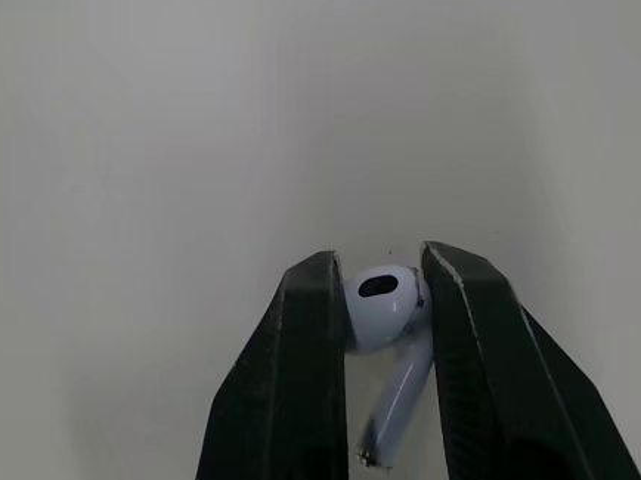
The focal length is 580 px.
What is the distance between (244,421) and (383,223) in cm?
5.0

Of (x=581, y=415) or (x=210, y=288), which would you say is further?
(x=210, y=288)

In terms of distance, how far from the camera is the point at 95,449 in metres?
0.101

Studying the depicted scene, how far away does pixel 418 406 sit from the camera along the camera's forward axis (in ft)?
0.334

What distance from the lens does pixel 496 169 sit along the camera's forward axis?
10.7 cm

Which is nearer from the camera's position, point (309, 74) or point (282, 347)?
point (282, 347)

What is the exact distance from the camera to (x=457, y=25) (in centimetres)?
10.6

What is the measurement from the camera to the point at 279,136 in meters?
0.104

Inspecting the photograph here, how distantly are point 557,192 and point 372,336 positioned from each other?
0.160ft

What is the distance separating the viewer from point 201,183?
0.103 metres

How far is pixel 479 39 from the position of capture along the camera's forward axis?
0.348ft

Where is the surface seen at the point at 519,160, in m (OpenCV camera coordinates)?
(0.038, -0.015, 0.108)

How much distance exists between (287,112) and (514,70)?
0.044 m

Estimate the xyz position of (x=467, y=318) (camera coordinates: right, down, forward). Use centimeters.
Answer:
(1.9, 1.0, 7.4)

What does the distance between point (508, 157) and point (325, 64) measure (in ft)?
0.127

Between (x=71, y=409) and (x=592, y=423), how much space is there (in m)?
0.083

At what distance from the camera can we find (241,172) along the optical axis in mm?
103

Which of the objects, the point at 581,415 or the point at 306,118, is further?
the point at 306,118

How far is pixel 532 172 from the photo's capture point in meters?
0.108

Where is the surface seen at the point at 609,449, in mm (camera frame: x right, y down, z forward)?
(30, 22, 60)

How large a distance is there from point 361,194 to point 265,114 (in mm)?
23
